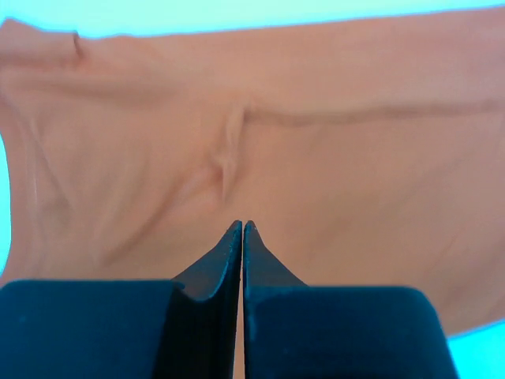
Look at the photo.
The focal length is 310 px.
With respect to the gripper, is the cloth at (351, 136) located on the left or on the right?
Right for the cloth at (351, 136).
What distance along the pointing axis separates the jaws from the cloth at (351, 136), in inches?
Around 6.2 inches forward.
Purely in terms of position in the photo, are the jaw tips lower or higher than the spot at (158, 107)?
In the photo, the jaw tips appear lower than the spot at (158, 107).
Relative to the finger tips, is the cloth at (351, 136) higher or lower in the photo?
In the photo, the cloth at (351, 136) appears higher than the finger tips.
